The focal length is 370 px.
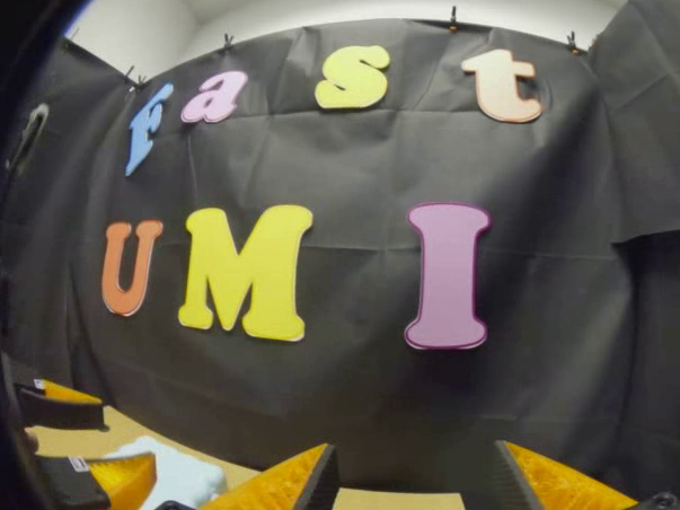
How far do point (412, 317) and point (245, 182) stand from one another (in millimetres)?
603

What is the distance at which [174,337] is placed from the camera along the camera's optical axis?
97.9 cm

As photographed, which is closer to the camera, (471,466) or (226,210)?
(471,466)

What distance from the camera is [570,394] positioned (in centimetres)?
67.3

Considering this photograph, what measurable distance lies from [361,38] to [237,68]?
1.420 ft

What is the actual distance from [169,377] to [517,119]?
1.263 meters

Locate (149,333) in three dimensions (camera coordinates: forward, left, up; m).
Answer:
(1.014, 0.599, -0.238)

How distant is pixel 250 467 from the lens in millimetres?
843

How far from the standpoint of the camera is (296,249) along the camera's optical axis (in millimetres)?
903

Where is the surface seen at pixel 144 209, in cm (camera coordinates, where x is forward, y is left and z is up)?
(110.5, 65.0, 19.8)

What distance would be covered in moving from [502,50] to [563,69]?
0.637ft

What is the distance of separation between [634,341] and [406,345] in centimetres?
57.2

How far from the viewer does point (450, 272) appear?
0.789 meters

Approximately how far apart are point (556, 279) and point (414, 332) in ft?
1.184

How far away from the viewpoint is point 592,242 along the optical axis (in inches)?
29.45

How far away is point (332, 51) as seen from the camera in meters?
1.033

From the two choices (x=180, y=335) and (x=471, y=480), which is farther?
(x=180, y=335)

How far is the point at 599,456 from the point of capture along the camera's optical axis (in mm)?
623

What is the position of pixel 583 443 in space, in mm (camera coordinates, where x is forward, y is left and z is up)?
(641, -580, -502)

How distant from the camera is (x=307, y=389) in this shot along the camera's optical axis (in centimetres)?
82.8
